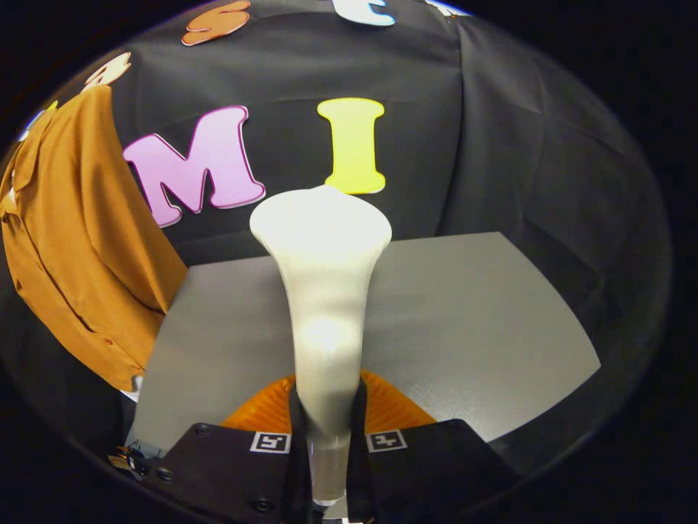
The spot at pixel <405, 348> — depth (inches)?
It's about 7.7 inches away.
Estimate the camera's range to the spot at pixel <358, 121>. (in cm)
Close to 50.3 centimetres.
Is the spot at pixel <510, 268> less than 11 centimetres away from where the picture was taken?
No.
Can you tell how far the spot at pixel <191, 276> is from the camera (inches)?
12.0 inches from the camera.
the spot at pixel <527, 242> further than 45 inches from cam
No.
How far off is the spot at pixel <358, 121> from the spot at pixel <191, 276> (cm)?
I'd say 54.6 centimetres.
